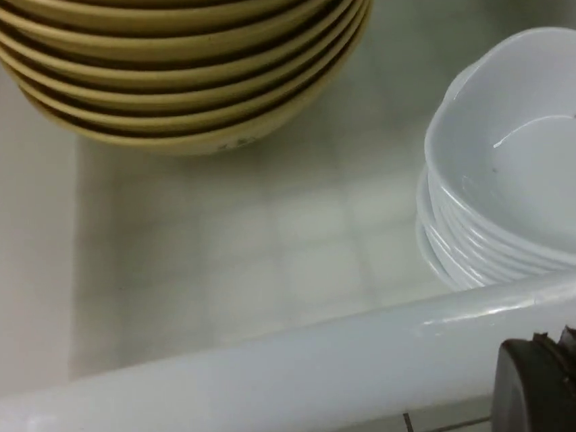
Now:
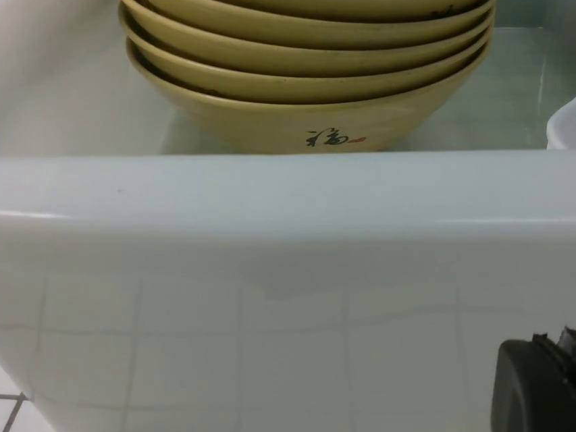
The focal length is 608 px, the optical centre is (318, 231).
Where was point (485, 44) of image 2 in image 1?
[364, 13]
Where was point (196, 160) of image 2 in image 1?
[132, 371]
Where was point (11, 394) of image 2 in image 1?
out of view
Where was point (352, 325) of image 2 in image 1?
hidden
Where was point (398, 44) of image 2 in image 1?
[279, 64]
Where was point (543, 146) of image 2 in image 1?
[440, 63]
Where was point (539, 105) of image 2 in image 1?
[434, 7]
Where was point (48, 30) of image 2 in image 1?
out of view
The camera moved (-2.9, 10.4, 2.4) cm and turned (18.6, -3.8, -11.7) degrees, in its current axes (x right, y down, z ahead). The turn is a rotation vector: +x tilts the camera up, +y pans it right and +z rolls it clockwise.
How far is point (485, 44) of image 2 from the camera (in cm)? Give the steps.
Match in image 1: (364, 13)
Lens distortion: small
With the camera's turn undone = (364, 13) rotated by (-18.6, 3.8, 11.7) degrees = (423, 234)
Disparity in y = 234 - 44 = 190 px
Pixels from centre = 234 - 231 = 3 px
Depth = (focal length * move down - pixels from centre * move ahead) / disparity = (608 * 10.4 - 3 * 2.4) / 190 = (6323.2 - 7.2) / 190 = 6316 / 190 = 33.2 cm
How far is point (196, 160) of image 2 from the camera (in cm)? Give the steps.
Match in image 1: (132, 371)
Lens distortion: small
With the camera's turn undone = (132, 371) rotated by (-18.6, 3.8, 11.7) degrees = (106, 553)
Disparity in y = 553 - 160 = 393 px
Pixels from centre = 553 - 231 = 322 px
Depth = (focal length * move down - pixels from centre * move ahead) / disparity = (608 * 10.4 - 322 * 2.4) / 393 = (6323.2 - 772.8) / 393 = 5550.4 / 393 = 14.1 cm
